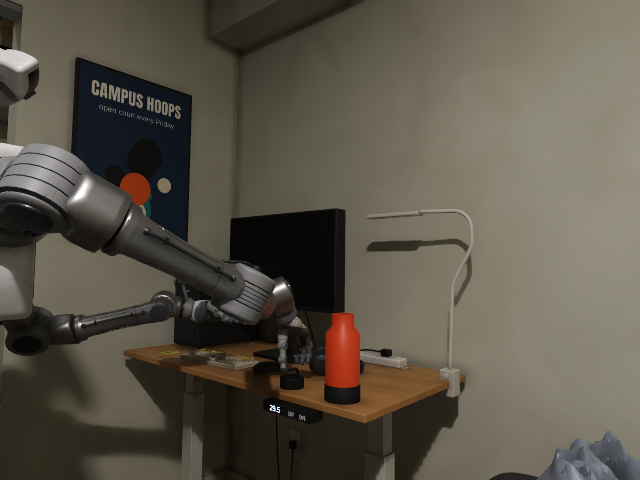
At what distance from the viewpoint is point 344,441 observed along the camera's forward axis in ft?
6.07

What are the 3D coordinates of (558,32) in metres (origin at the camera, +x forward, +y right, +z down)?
(1.407, 0.733, -0.638)

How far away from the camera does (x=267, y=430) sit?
2.14 metres

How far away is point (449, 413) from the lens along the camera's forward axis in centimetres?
156.7

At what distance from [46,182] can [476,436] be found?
144.3 cm

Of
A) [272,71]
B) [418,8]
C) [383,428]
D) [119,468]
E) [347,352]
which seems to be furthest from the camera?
[272,71]

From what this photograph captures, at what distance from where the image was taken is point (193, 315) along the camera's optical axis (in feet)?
4.49

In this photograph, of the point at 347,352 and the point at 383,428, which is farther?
the point at 383,428

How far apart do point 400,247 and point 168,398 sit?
1.25 metres

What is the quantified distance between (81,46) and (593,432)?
2.24 meters

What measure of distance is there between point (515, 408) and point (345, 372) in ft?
2.09

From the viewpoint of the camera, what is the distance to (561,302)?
4.461 feet

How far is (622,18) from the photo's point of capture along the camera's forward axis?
1.30 m

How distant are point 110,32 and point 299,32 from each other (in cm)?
82.3

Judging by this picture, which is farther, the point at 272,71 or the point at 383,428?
the point at 272,71

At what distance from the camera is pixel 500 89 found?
1.51 metres

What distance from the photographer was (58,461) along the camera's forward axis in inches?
67.83

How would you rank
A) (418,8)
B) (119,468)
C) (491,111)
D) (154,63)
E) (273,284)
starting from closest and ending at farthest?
(273,284)
(491,111)
(418,8)
(119,468)
(154,63)

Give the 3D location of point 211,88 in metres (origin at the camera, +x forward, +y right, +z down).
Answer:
(2.304, -0.546, -0.763)

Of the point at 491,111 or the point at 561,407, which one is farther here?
the point at 491,111

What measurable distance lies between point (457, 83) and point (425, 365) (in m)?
1.01

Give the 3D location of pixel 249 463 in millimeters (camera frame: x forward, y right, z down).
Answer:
(2212, -341, 1081)

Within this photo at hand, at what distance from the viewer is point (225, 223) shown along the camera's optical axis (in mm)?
2345
